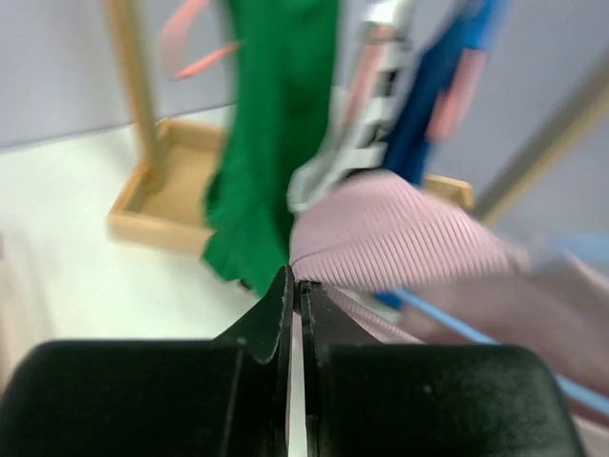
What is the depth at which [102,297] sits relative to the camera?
488mm

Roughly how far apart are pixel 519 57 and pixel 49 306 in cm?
81.4

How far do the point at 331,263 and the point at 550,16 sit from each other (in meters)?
0.663

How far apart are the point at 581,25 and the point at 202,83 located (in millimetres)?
626

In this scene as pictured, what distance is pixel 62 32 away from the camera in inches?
20.69

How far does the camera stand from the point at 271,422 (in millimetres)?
62

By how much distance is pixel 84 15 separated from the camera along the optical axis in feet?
1.715

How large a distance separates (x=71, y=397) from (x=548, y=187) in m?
0.761

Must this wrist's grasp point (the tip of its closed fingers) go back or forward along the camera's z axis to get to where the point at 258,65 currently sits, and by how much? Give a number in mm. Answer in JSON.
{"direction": "forward", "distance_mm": 106}

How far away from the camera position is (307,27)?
305 mm

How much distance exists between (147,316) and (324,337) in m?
0.464

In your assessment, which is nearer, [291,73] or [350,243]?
[350,243]

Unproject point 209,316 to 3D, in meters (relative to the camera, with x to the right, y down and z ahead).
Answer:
(-0.130, 0.114, 0.502)

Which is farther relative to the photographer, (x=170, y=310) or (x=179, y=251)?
(x=179, y=251)

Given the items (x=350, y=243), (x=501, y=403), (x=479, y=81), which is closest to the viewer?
(x=501, y=403)

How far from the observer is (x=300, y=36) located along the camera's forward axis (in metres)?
0.298

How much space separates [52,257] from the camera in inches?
19.98

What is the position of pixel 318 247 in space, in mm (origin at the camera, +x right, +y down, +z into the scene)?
(5, 6, 148)

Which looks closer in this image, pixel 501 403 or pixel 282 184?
pixel 501 403

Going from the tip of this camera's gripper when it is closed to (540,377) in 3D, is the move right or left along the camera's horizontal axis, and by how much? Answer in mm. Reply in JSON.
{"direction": "right", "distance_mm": 23}

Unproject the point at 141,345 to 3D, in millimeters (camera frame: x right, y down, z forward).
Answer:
(-16, 11, 35)

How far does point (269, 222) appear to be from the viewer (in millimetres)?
358

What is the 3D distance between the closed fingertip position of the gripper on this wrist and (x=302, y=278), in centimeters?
1.1

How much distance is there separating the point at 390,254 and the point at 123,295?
455 millimetres

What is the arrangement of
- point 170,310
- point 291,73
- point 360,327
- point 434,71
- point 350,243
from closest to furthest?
1. point 360,327
2. point 350,243
3. point 434,71
4. point 291,73
5. point 170,310

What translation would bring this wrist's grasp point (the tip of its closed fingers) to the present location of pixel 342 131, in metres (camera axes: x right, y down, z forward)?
(0.032, -0.101, 0.155)

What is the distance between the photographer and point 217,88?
735mm
